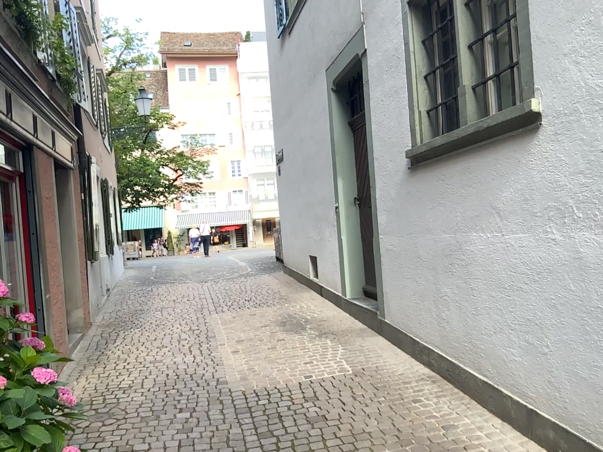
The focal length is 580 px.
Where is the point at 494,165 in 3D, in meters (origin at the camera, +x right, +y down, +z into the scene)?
(1.20, -0.37, 3.62)

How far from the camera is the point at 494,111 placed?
370 cm

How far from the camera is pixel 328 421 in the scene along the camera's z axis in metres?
3.92

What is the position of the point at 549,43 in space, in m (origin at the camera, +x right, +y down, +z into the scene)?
(1.26, -0.93, 3.00)

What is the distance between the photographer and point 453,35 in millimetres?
4345

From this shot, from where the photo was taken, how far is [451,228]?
429 cm

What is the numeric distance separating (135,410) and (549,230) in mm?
3177

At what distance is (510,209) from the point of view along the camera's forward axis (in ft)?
11.3

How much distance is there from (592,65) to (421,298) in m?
2.70

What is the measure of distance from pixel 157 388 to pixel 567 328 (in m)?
3.32

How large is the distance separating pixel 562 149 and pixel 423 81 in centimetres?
205

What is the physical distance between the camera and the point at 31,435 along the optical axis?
2160 mm

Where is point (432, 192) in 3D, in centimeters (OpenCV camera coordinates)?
(103, -26, 460)

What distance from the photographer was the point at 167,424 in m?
4.06

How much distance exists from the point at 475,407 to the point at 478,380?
0.60 ft

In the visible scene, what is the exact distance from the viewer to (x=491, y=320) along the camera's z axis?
3774 mm

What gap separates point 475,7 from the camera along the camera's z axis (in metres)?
4.09
